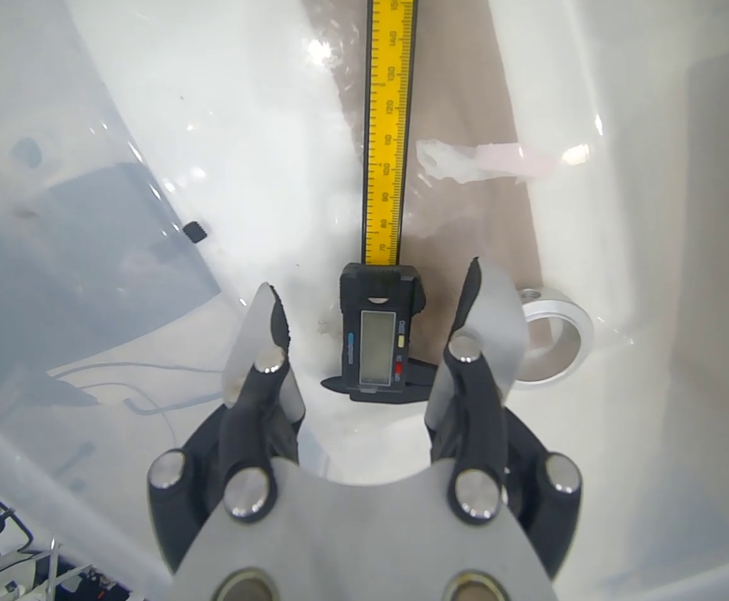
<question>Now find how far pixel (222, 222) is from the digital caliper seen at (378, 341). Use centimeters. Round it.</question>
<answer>It's about 8 centimeters.</answer>
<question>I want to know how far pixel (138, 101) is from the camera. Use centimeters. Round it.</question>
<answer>11 centimeters or so.</answer>
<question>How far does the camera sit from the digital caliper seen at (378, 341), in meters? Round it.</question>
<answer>The depth is 0.13 meters.</answer>
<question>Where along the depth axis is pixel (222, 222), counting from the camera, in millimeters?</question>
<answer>130 millimeters.</answer>
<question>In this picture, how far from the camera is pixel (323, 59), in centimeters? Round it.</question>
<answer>Looks like 10 centimeters.</answer>
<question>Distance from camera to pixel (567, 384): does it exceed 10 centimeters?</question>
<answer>Yes.</answer>
